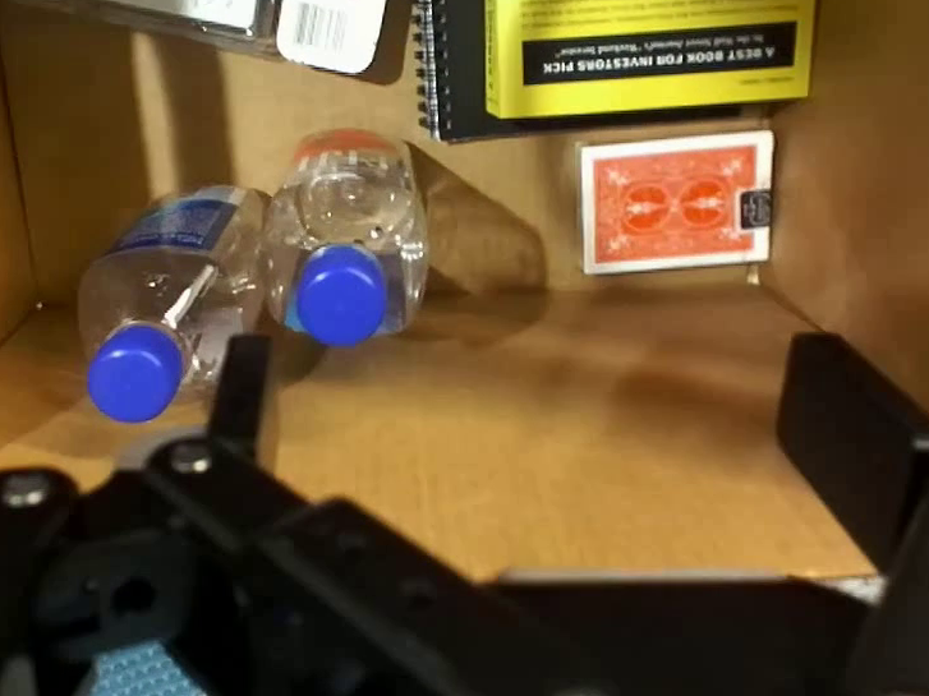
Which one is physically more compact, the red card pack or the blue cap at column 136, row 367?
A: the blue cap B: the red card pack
A
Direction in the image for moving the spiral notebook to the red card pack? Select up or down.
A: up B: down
B
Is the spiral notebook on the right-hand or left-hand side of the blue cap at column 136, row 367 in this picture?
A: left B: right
B
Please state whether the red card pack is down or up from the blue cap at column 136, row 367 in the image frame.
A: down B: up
B
